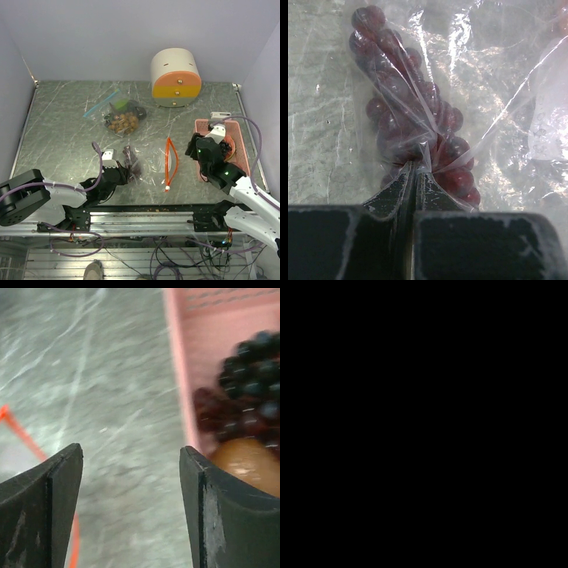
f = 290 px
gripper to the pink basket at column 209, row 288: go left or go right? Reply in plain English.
It's right for the pink basket at column 209, row 288.

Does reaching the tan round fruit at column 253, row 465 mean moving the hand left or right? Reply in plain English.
Right.

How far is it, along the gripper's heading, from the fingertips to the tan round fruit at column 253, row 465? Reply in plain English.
About 1.0 inches along the axis.

